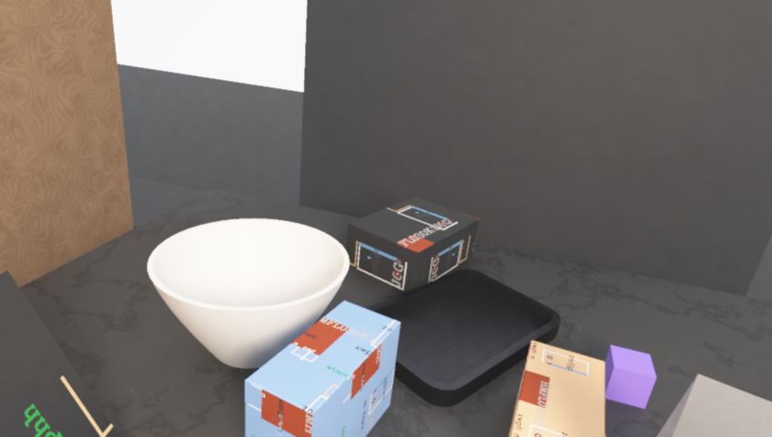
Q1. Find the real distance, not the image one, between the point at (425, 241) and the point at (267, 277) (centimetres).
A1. 15.3

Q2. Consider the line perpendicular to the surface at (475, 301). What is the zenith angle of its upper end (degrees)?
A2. 0

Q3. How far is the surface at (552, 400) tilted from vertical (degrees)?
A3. 90

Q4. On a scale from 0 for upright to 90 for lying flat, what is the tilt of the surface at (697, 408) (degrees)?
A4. 0

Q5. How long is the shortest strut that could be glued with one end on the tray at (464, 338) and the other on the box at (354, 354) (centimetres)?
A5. 2.3

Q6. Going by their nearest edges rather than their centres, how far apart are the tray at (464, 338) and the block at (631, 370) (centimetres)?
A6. 4.8

